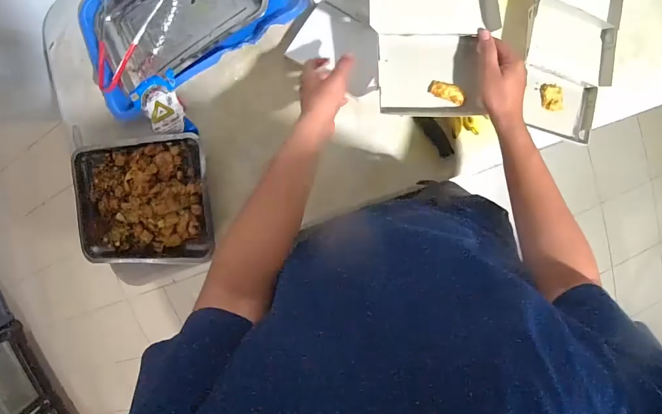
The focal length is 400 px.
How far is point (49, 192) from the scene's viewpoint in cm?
145.3

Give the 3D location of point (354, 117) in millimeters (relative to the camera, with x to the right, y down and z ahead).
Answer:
(43, -167, 744)

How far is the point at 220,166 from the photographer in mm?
762

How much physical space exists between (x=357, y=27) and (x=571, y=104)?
0.431m

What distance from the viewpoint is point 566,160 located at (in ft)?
4.486

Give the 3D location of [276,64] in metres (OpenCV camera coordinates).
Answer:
(-0.103, -0.264, 0.714)

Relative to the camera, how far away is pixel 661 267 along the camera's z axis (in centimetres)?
129.9

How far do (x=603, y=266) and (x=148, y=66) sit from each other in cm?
171.9

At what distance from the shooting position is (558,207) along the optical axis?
44.0cm

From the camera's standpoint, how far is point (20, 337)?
5.445ft

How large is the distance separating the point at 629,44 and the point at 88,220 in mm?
1216

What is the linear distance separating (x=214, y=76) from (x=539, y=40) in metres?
0.606

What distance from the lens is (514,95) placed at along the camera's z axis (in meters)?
0.484

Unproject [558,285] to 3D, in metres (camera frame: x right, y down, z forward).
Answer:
(0.251, 0.087, 0.388)

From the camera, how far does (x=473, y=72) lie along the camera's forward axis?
0.545 m

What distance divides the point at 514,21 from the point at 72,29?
0.936m

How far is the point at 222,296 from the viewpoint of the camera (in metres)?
0.393
